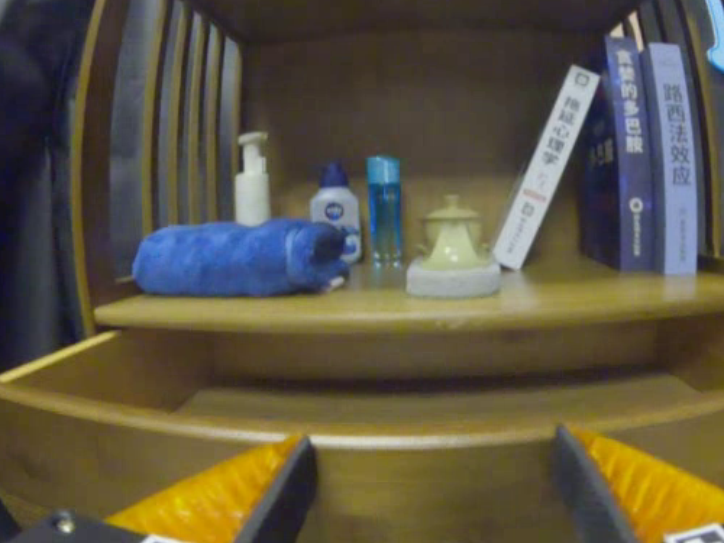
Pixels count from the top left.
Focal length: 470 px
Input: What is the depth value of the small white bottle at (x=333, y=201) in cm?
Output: 57.6 cm.
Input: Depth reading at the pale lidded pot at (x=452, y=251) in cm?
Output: Roughly 35.1 cm from the viewpoint.
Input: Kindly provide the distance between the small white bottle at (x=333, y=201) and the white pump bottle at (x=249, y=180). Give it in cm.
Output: 10.9 cm
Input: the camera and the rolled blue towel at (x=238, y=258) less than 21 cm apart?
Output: No
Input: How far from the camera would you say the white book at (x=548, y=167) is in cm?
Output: 43.5 cm.
